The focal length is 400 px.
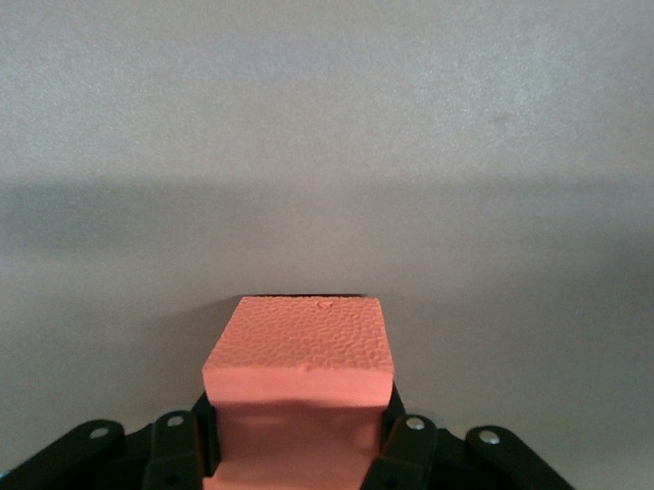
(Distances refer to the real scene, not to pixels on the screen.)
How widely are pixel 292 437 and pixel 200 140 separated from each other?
0.119 metres

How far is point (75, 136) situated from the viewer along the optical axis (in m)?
0.160

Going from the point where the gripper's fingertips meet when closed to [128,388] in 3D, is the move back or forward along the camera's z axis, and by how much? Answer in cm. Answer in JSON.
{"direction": "forward", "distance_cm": 2.3}

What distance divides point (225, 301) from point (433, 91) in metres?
0.129

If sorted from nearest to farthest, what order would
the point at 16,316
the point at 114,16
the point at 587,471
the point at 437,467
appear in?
1. the point at 437,467
2. the point at 114,16
3. the point at 16,316
4. the point at 587,471

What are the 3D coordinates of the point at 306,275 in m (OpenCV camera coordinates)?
(-0.011, 0.012, 0.180)

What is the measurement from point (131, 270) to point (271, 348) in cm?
8.6

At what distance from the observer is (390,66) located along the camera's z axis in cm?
16.1

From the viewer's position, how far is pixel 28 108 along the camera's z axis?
15.6 cm

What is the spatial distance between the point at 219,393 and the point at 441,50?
154 mm

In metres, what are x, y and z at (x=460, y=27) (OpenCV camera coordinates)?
(0.053, -0.090, 0.159)

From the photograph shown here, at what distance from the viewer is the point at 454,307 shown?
189 millimetres

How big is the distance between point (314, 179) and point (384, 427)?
10.0 centimetres

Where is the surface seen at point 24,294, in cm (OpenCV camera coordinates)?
(-13.6, 2.0, 17.4)

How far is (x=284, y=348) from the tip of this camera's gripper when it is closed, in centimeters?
4.7

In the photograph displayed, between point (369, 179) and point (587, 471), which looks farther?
point (587, 471)

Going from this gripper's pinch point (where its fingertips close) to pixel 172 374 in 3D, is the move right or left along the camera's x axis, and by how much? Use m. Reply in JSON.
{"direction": "left", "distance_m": 0.065}

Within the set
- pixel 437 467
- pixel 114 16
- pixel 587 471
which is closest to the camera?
pixel 437 467

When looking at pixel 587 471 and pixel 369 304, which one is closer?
pixel 369 304

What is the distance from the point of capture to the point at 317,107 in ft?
0.535

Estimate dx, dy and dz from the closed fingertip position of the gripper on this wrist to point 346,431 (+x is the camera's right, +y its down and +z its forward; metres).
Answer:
(0.016, -0.005, -0.040)

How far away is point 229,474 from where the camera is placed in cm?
12.8

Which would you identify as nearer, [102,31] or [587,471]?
[102,31]

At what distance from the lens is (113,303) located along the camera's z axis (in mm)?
177

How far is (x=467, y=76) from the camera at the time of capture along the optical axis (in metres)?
0.164

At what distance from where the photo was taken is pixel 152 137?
162 mm

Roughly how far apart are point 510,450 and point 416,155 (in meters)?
0.116
